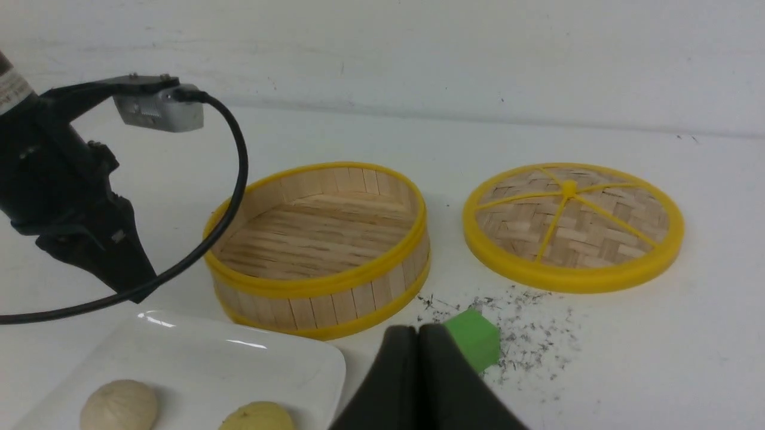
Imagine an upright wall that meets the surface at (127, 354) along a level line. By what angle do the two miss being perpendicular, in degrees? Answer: 2
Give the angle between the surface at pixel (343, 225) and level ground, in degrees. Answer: 4
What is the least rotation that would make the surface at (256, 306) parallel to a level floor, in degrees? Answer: 89
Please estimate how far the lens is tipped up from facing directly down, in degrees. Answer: 58
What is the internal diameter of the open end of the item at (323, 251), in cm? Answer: 20.6
